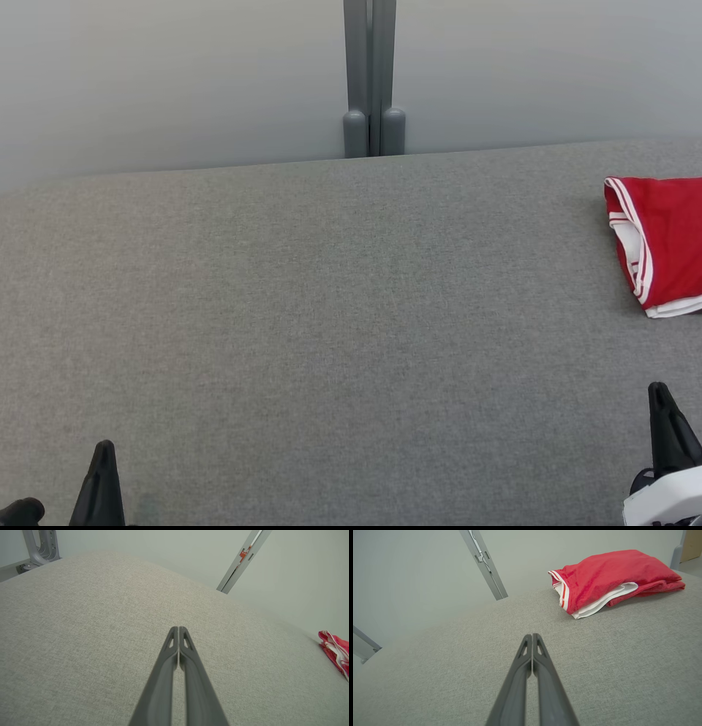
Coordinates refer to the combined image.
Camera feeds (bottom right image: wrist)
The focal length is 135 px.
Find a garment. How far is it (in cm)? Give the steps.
Pixel: (610, 579)
Edges: (559, 594), (664, 564)
Size in pixels = √((664 - 559)² + (594 - 564)²) = 109 px
Physical size ≈ 19.8 cm
Depth = focal length × physical size / size in pixels = 135 × 19.8 / 109 = 24.5 cm
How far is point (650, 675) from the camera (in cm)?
15.3
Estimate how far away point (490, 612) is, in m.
0.398
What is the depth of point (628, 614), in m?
0.226
